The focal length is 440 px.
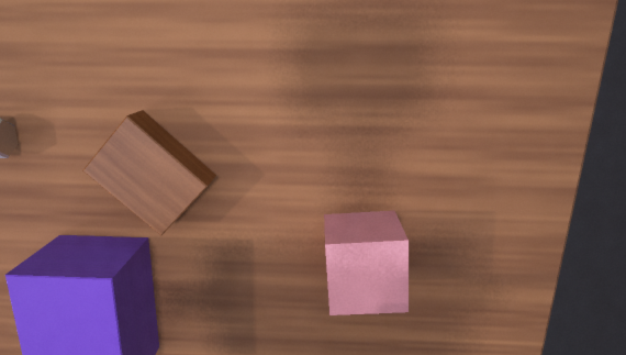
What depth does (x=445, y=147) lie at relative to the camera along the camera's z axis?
19.1 centimetres

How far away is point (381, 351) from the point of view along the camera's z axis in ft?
0.724

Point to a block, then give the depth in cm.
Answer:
[86,318], 17.2 cm

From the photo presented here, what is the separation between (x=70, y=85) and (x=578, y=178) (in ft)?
0.732

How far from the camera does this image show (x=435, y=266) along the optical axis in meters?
0.207

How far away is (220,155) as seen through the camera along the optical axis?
7.59 inches

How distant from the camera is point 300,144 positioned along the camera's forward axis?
0.627ft

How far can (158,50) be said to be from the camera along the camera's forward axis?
180mm

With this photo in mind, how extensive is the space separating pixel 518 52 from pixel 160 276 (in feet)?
0.617

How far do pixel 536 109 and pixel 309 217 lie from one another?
4.19 inches

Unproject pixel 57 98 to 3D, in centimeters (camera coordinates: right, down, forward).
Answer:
(-11.1, -3.4, 18.6)

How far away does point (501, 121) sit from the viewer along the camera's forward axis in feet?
0.615

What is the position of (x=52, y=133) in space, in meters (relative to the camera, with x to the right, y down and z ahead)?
(-0.117, -0.020, 0.191)

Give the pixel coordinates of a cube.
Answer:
(366, 263)

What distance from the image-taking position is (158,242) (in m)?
0.205
